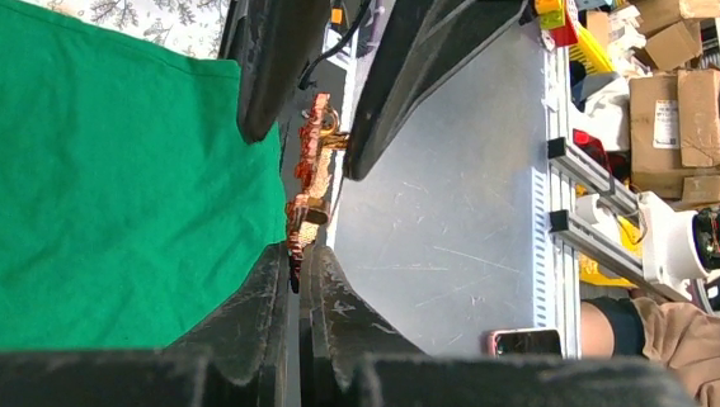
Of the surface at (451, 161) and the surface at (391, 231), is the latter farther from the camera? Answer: No
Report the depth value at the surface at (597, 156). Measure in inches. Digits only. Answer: 51.2
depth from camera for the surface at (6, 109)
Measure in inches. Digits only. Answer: 12.0
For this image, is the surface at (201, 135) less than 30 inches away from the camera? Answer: Yes
